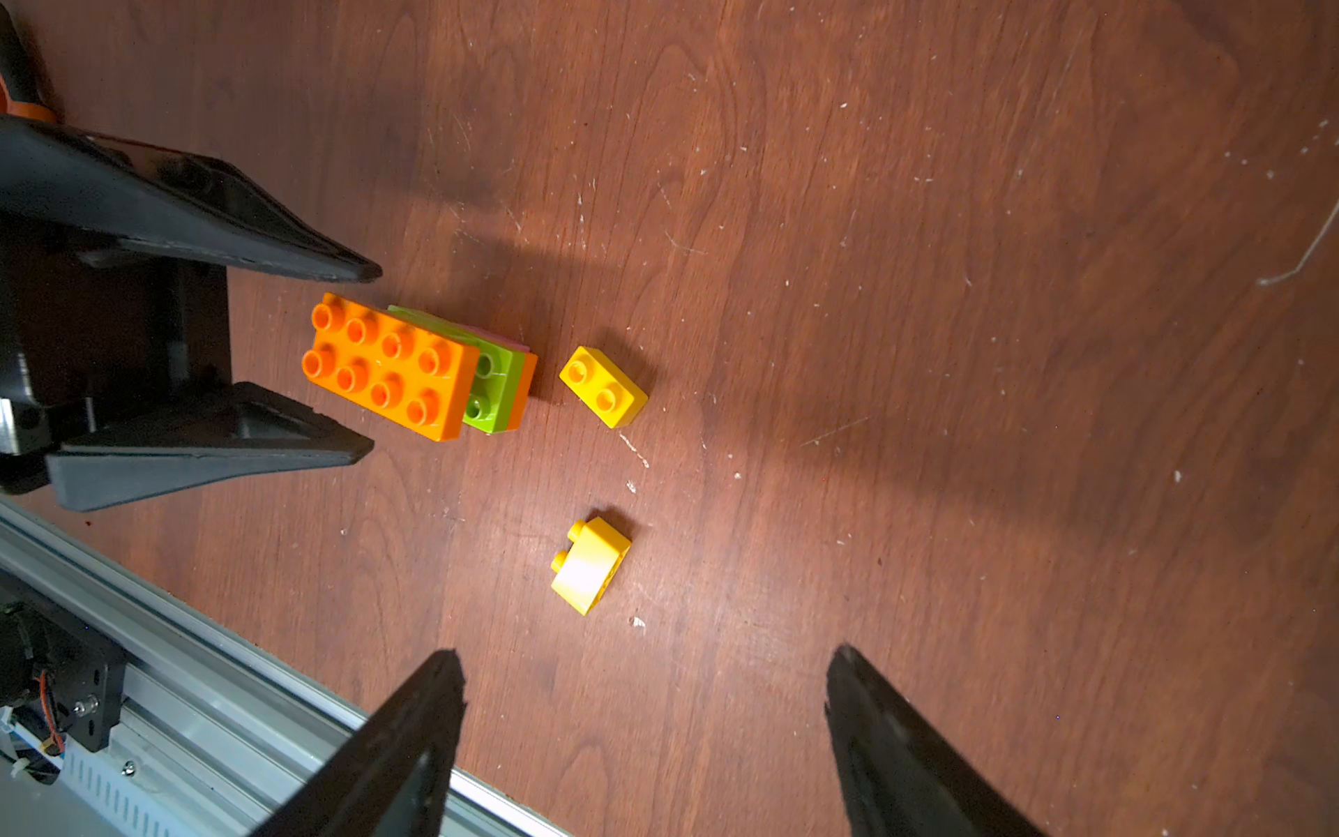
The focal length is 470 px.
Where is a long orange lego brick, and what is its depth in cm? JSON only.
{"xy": [379, 361], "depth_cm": 16.8}
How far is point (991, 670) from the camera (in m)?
0.16
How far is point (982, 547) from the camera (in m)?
0.16
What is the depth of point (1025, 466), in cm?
15.8
